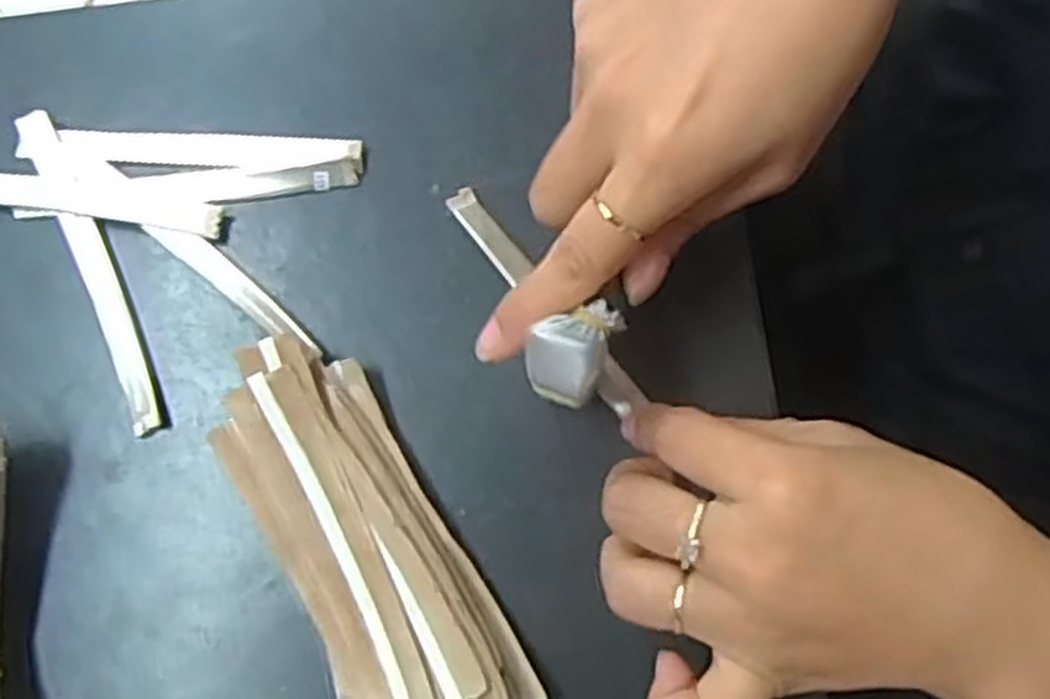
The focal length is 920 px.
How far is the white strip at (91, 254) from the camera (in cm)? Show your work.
Endpoints: (29, 113), (161, 428)
Physical size ≈ 12.0 cm
Size in the image = √((161 - 29)² + (428 - 113)²) = 342 px
Depth = focal length · physical size / size in the image = 920 · 12.0 / 342 = 32.3 cm
